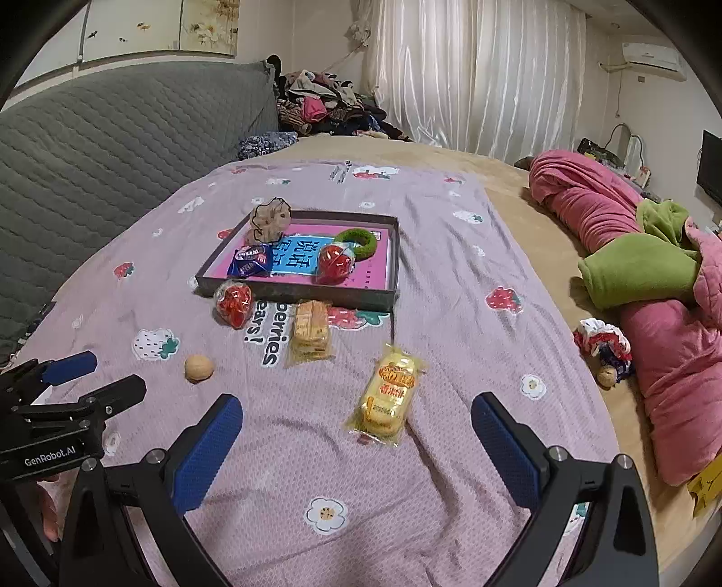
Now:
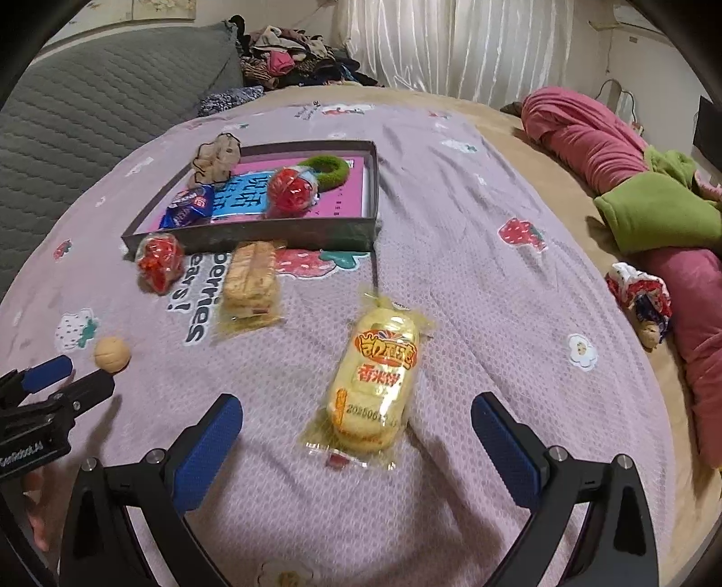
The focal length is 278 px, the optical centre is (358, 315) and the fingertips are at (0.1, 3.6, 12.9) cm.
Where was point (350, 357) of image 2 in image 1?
[375, 380]
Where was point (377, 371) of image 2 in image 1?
[391, 388]
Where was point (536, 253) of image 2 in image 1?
[512, 315]
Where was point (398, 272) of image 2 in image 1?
[407, 330]
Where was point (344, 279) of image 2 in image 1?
[372, 332]
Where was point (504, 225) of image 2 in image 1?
[491, 293]
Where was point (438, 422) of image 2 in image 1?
[425, 422]
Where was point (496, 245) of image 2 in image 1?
[480, 310]
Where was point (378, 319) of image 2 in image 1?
[393, 359]
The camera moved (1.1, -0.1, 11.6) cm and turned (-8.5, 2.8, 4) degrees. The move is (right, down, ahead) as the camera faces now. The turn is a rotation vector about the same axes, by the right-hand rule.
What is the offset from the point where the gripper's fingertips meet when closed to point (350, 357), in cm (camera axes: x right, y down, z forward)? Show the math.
In image 1: (375, 380)
Lens distortion: small
Corrected for the turn = (375, 380) rotated by (8.5, -2.8, -4) degrees = (364, 337)
Disparity in y = 337 - 357 = -20 px
Pixels from centre = 337 - 315 = 22 px
Depth = (focal length * move down - pixels from centre * move ahead) / disparity = (278 * (-0.1) - 22 * 11.6) / (-20) = (-27.8 - 255.2) / (-20) = -283 / (-20) = 14.2 cm
Right of the camera = (x - centre x) * depth / focal length = (350 - 358) * 14.2 / 278 = -0.4 cm
Down from the camera = (y - centre y) * depth / focal length = (357 - 315) * 14.2 / 278 = 2.1 cm
From the fingertips = (right, down, depth) - fingertips = (-0.4, 2.1, 14.2) - (0.1, 3.6, 12.9) = (-0.5, -1.5, 1.3) cm
Between the fingers? no
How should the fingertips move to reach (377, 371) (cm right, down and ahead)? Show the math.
In image 1: (391, 388)
Lens distortion: too large to triangulate
Depth by eye: about 14.3 cm
Right of the camera = (x - centre x) * depth / focal length = (377 - 358) * 14.3 / 278 = 1.0 cm
Down from the camera = (y - centre y) * depth / focal length = (371 - 315) * 14.3 / 278 = 2.9 cm
From the fingertips = (right, down, depth) - fingertips = (1.0, 2.9, 14.3) - (0.1, 3.6, 12.9) = (0.9, -0.7, 1.4) cm
Between the fingers? no
